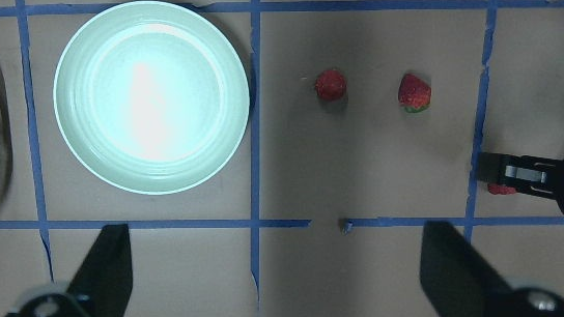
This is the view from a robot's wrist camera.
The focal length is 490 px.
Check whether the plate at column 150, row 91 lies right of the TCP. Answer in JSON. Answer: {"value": false}
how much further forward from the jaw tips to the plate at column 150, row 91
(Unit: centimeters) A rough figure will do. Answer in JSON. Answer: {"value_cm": 34}
